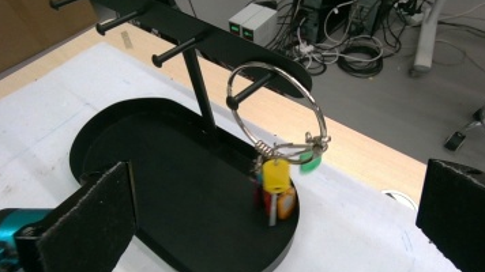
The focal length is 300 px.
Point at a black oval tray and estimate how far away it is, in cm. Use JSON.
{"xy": [202, 219], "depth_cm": 32.5}
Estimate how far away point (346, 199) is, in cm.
32.9
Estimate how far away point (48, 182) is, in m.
0.368
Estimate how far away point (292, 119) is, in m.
0.425
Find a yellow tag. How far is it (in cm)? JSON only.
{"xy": [275, 166], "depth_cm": 24.3}
